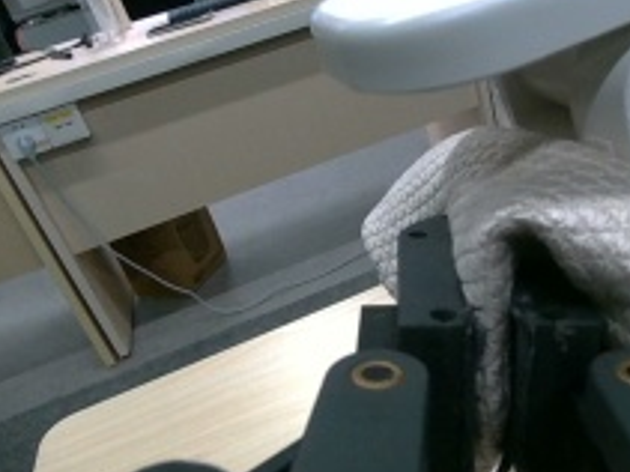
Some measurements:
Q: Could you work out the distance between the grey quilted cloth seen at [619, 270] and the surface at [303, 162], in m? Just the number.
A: 1.709
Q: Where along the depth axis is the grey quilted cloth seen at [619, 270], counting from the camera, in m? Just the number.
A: 0.078
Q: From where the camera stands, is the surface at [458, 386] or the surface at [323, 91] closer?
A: surface at [458, 386]
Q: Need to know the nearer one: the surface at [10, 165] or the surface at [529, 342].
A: surface at [529, 342]
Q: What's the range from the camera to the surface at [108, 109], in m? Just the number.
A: 1.595
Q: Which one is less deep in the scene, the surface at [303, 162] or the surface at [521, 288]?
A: surface at [521, 288]
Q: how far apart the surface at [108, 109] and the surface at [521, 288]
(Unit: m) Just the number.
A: 1.618
